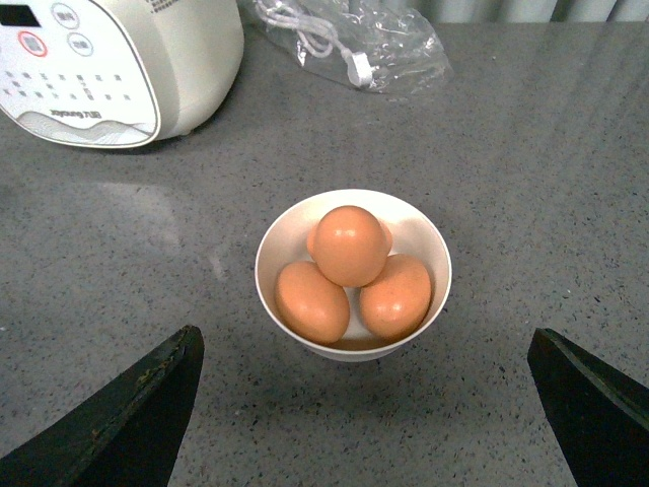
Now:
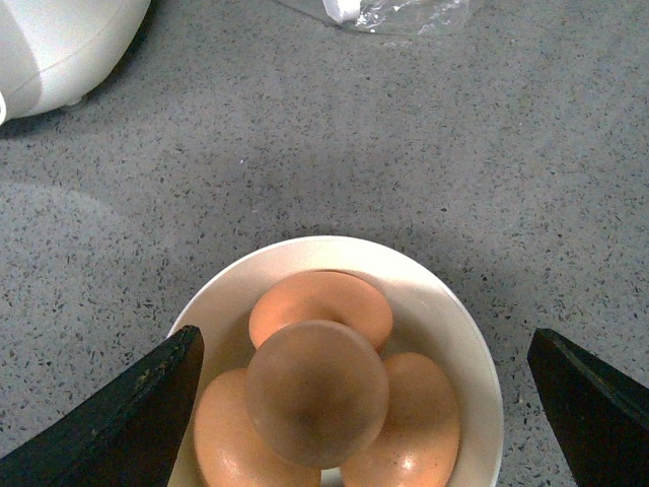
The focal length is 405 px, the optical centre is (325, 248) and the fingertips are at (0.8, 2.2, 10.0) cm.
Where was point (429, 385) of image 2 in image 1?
[412, 264]
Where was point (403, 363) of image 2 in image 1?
[397, 257]
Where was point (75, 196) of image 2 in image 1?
[189, 185]
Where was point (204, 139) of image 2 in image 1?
[271, 154]
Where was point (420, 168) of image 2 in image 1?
[412, 171]
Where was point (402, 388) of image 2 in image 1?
[396, 264]
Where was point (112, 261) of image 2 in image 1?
[214, 221]
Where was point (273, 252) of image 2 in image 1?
[320, 198]
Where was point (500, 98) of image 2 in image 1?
[466, 131]
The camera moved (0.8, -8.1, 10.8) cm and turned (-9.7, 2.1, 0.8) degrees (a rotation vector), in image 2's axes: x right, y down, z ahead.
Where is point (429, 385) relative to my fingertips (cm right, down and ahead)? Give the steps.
In image 1: (412, 264)
Lens distortion: small
With the camera's turn undone = (412, 264) rotated by (9.7, -2.1, -0.8) degrees = (397, 194)
Parallax in y = 194 − 385 = -191 px
Pixels from centre = 194 − 248 = -54 px
Depth = (focal length × move down − pixels from centre × move ahead) ÷ parallax = (405 × (-8.1) − (-54) × 10.8) ÷ (-191) = (-3280.5 − (-583.2)) ÷ (-191) = -2697.3 ÷ (-191) = 14.1 cm
Right of the camera = (x − centre x) × depth ÷ focal length = (429 − 325) × 14.1 ÷ 405 = 3.6 cm
Down from the camera = (y − centre y) × depth ÷ focal length = (385 − 248) × 14.1 ÷ 405 = 4.8 cm
Offset = (right, down, depth) − fingertips = (3.6, 4.8, 14.1) − (0.8, 2.2, 10.0) = (2.8, 2.6, 4.1) cm
Between the fingers? no
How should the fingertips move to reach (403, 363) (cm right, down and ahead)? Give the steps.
In image 1: (397, 257)
Lens distortion: small
With the camera's turn undone = (397, 257) rotated by (9.7, -2.1, -0.8) degrees = (382, 187)
Parallax in y = 187 − 363 = -176 px
Pixels from centre = 187 − 248 = -61 px
Depth = (focal length × move down − pixels from centre × move ahead) ÷ parallax = (405 × (-8.1) − (-61) × 10.8) ÷ (-176) = (-3280.5 − (-658.8)) ÷ (-176) = -2621.7 ÷ (-176) = 14.9 cm
Right of the camera = (x − centre x) × depth ÷ focal length = (403 − 325) × 14.9 ÷ 405 = 2.9 cm
Down from the camera = (y − centre y) × depth ÷ focal length = (363 − 248) × 14.9 ÷ 405 = 4.2 cm
Offset = (right, down, depth) − fingertips = (2.9, 4.2, 14.9) − (0.8, 2.2, 10.0) = (2.1, 2.0, 4.9) cm
Between the fingers? no
